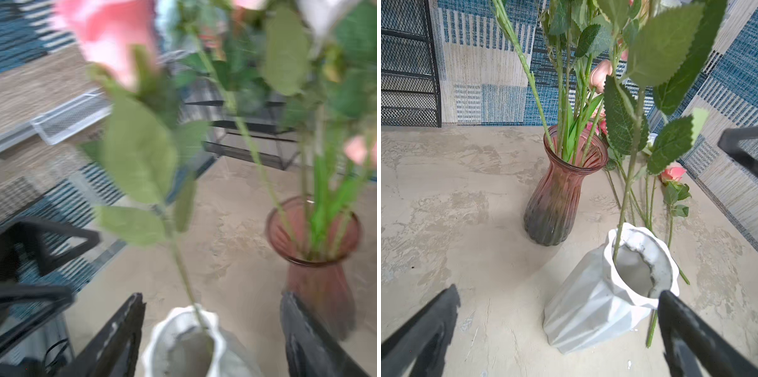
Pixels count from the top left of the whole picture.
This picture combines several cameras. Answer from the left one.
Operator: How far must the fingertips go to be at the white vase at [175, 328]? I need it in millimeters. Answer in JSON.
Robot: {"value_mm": 133}
